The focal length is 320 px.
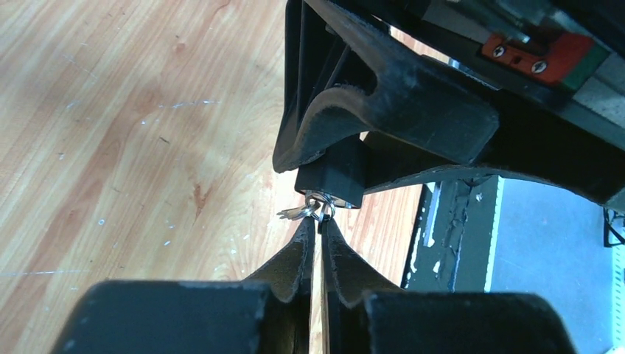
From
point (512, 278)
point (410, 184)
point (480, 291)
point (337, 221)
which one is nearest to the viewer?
point (410, 184)

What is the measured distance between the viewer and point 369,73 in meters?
0.078

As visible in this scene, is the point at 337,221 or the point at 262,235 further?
the point at 337,221

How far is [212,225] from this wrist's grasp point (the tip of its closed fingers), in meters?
0.109

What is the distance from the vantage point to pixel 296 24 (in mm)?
122

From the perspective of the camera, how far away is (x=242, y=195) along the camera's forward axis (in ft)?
0.795

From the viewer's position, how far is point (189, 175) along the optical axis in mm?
225

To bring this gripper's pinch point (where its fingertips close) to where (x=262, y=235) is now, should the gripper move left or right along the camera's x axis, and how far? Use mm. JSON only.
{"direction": "left", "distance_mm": 42}

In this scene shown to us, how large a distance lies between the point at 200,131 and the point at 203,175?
0.106 ft

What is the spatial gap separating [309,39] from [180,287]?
0.312 ft

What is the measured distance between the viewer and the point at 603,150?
0.075 metres

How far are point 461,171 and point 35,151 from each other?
228 millimetres

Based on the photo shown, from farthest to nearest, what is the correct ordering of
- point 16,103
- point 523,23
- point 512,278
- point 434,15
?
point 512,278 → point 16,103 → point 434,15 → point 523,23

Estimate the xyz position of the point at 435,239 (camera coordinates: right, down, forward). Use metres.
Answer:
(0.126, 0.064, 0.342)

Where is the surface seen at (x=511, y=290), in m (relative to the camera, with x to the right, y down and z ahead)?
(0.240, 0.138, 0.393)

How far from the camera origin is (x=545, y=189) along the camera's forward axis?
46.8 cm

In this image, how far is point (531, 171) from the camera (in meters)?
0.089

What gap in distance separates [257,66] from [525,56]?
9.33 inches

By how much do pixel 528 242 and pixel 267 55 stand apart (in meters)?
0.410

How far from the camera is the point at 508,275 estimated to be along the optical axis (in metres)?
0.394

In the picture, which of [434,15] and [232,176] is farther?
[232,176]

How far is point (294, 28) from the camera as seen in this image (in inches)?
4.87

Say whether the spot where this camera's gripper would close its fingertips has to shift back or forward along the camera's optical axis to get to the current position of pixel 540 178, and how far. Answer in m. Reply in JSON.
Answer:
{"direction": "back", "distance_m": 0.063}

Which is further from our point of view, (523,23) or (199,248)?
(199,248)

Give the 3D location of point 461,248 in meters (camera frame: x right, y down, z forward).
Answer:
(0.160, 0.076, 0.355)

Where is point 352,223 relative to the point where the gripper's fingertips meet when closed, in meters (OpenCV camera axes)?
(0.033, 0.022, 0.140)

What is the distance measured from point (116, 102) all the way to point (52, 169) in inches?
2.19
